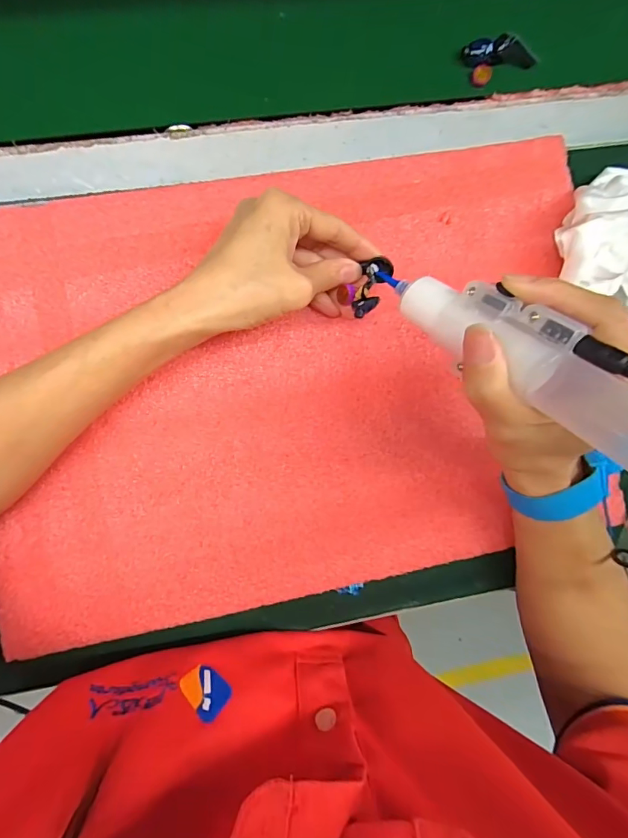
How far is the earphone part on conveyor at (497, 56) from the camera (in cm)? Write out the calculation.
Edges: (469, 81), (534, 55)
Actual size ≈ 4.7 cm
Apparent size = sqrt((534 - 469)^2 + (81 - 55)^2) = 70 px
Focal length ≈ 430 px
Depth = focal length * actual size / apparent size = 430 * 4.7 / 70 = 28.9 cm
